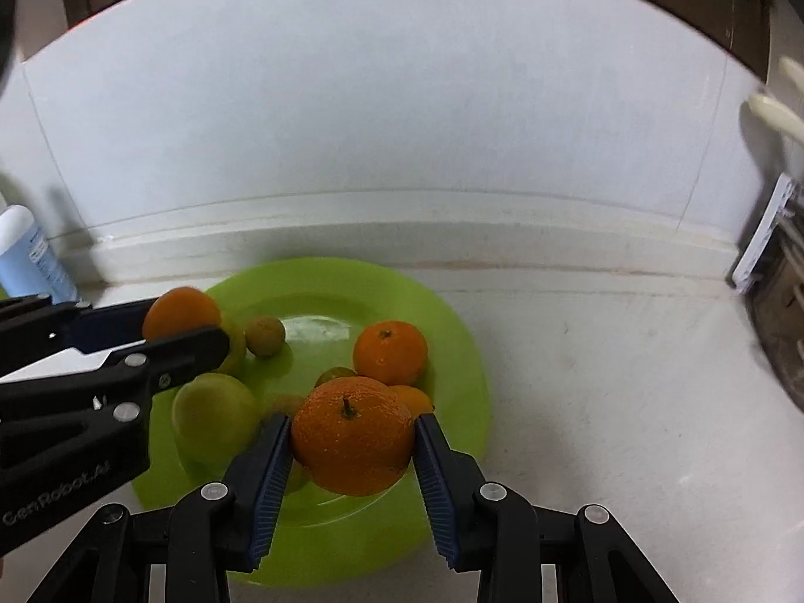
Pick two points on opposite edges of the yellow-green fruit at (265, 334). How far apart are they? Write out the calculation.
Real size ≈ 2.6 cm
Edge pixels: (265, 316), (265, 357)
Apparent size = 357 - 316 = 41 px
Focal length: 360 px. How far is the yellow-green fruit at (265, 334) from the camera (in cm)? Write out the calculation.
Distance from the camera = focal length * real size / apparent size = 360 * 2.6 / 41 = 22.8 cm
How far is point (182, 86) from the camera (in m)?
0.19
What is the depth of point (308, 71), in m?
0.19
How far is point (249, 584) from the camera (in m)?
0.14
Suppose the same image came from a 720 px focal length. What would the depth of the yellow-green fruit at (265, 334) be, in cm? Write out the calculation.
Distance from the camera = focal length * real size / apparent size = 720 * 2.6 / 41 = 45.7 cm
